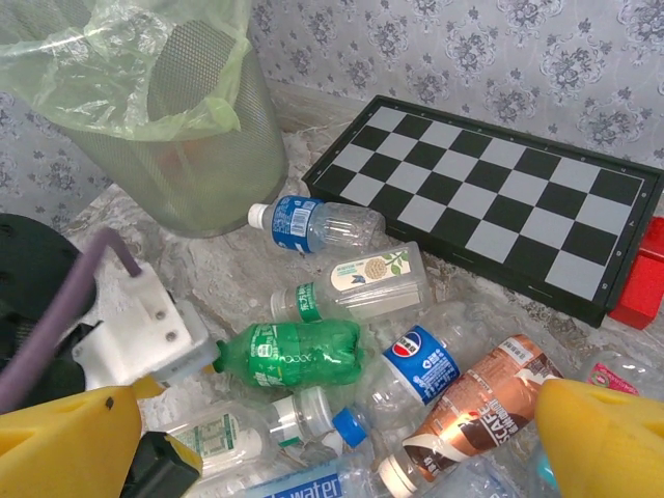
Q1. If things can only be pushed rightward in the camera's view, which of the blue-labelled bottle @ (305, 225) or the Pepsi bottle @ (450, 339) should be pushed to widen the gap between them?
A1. the Pepsi bottle

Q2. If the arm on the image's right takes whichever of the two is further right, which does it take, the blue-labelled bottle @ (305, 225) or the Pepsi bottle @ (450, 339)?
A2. the Pepsi bottle

